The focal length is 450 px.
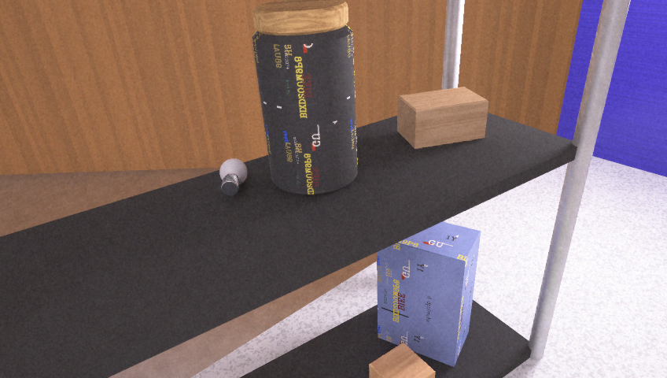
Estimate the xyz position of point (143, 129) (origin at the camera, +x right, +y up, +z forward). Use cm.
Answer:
(-103.3, 32.3, 247.3)

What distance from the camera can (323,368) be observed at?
0.541 metres

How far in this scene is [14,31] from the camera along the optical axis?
2242mm

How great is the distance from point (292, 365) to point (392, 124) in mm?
309

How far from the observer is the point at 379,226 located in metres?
0.323

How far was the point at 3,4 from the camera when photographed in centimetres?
217.9

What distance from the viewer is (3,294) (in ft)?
0.927

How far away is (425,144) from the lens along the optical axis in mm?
429

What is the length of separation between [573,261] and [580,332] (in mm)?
152

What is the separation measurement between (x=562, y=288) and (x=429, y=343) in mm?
250

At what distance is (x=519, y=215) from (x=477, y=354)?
0.353 meters

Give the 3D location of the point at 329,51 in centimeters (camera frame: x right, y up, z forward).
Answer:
(-0.3, 9.3, 30.8)

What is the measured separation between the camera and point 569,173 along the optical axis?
17.00 inches

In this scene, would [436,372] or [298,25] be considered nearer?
[298,25]

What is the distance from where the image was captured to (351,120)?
0.347m

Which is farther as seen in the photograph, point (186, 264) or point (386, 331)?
point (386, 331)

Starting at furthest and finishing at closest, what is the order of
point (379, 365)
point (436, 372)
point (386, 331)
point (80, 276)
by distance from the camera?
point (386, 331) > point (436, 372) > point (379, 365) > point (80, 276)

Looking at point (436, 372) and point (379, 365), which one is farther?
point (436, 372)

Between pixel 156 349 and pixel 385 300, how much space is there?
333 millimetres

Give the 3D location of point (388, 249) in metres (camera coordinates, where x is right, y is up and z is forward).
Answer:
(0.060, -0.066, 0.500)

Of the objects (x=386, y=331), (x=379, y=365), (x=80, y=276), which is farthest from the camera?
(x=386, y=331)

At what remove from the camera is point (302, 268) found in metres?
0.287

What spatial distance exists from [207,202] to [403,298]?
266 millimetres
